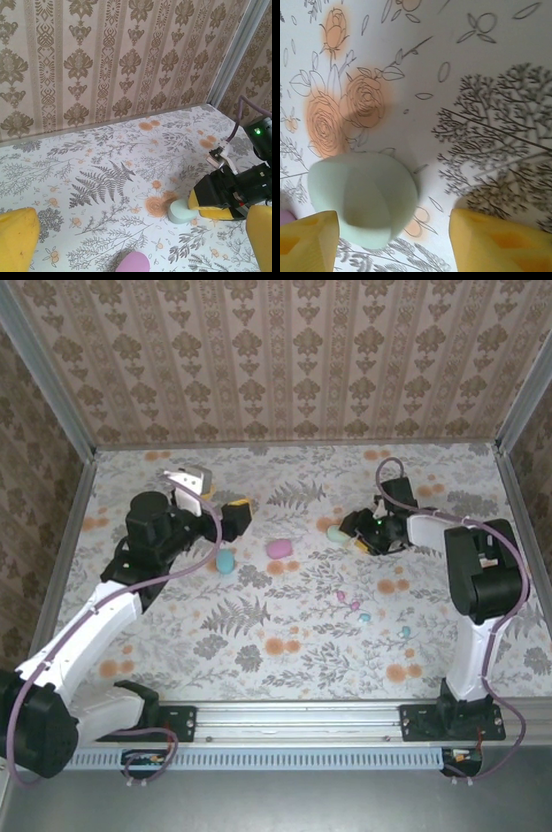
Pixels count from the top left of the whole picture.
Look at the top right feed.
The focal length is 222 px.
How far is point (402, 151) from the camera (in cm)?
10.3
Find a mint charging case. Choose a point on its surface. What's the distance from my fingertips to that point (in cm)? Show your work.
Where the fingertips would meet: pixel (394, 219), depth ≈ 9.3 cm
Mint charging case: pixel (362, 198), depth ≈ 8.8 cm
Ahead = object depth − fingertip depth = 8.8 − 9.3 = -0.5 cm
Right of the fingertips ≈ -1.3 cm
Down from the fingertips ≈ -1.1 cm
Total distance = √(ahead² + right² + down²) = √((-0.5)² + (-1.3)² + (-1.1)²) = 1.8 cm
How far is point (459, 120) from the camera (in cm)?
8.2
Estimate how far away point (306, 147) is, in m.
0.16
